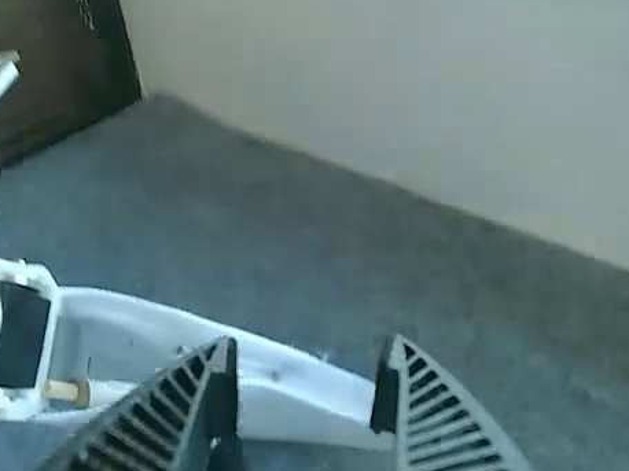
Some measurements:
the spot at pixel (x=184, y=239) depth estimate: 545mm.
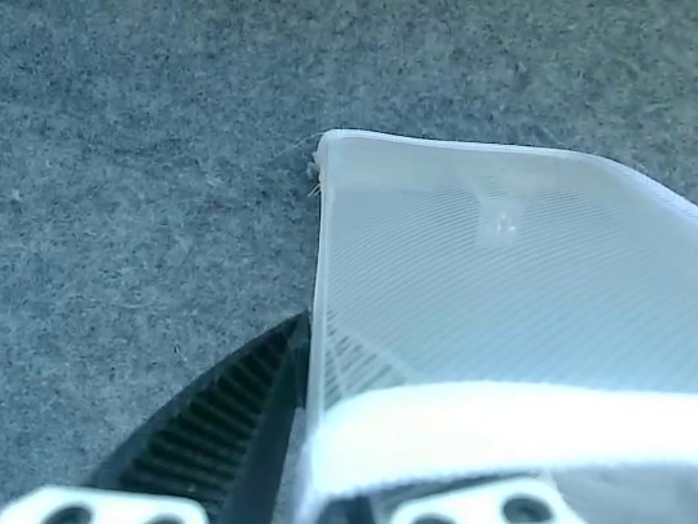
the spot at pixel (x=467, y=16) depth estimate: 266mm.
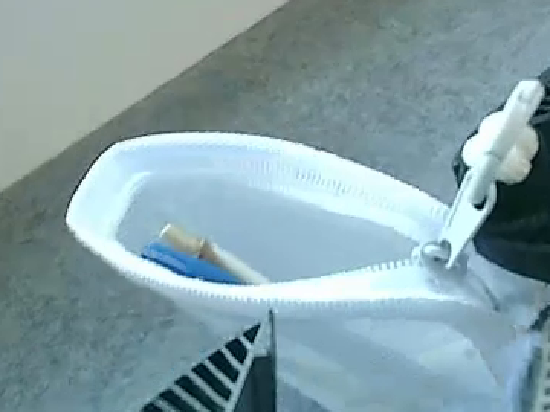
the spot at pixel (x=358, y=83) depth estimate: 524mm.
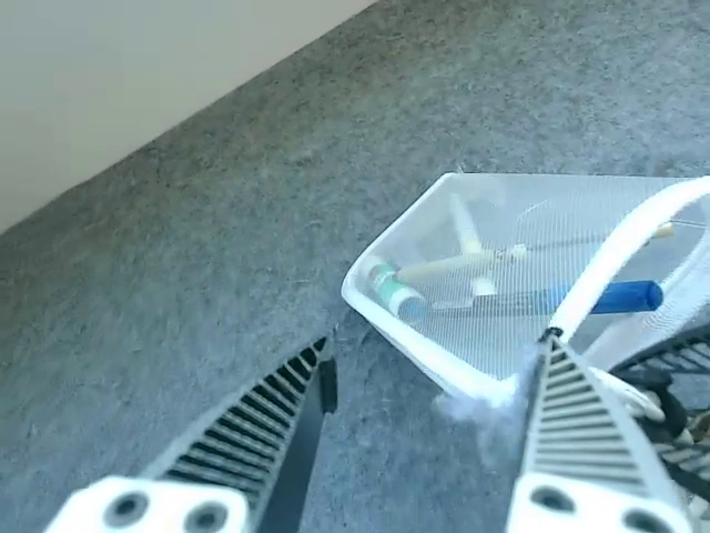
the spot at pixel (x=447, y=149) depth estimate: 415mm.
